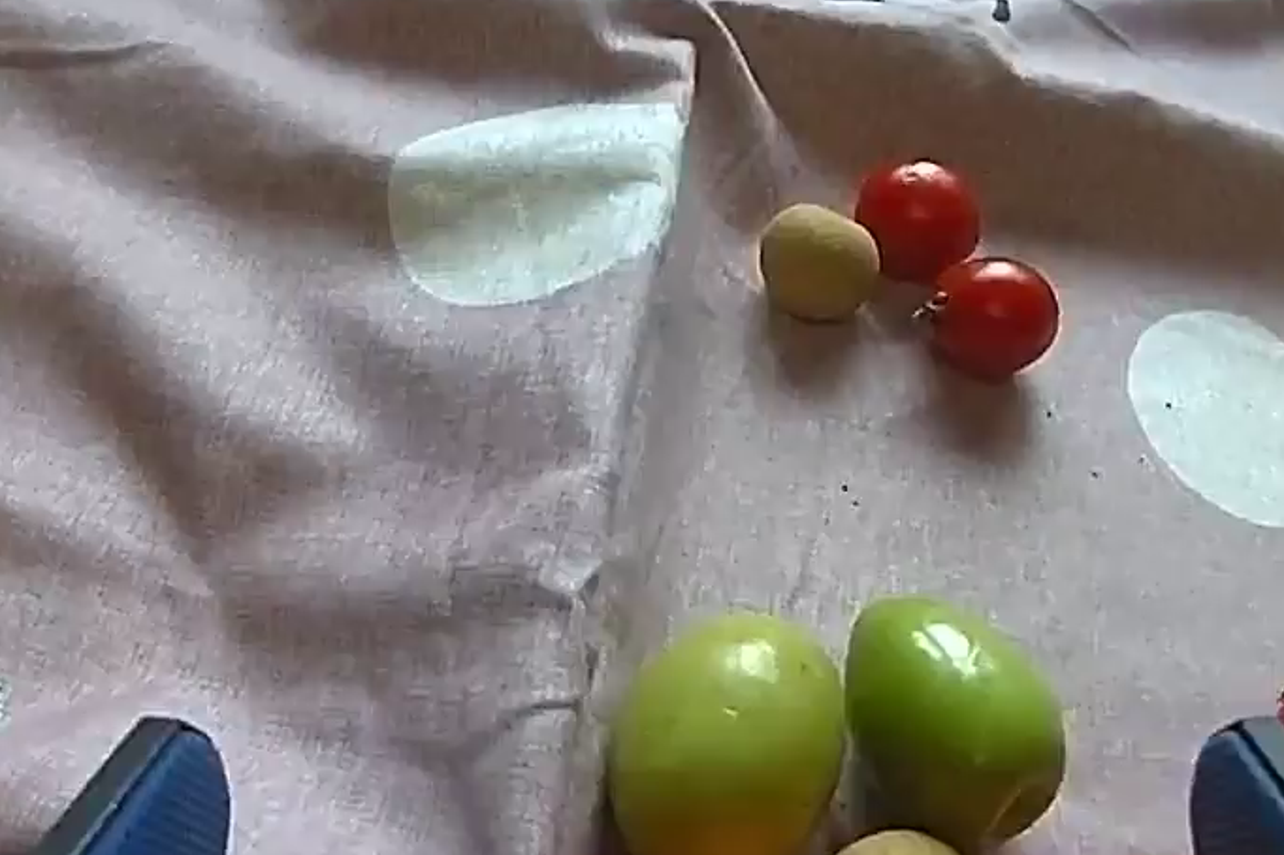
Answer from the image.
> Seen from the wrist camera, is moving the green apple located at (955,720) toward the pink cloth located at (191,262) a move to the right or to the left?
Left.
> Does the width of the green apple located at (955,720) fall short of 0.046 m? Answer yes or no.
Yes.
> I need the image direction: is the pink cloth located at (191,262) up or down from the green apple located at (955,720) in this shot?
Up.
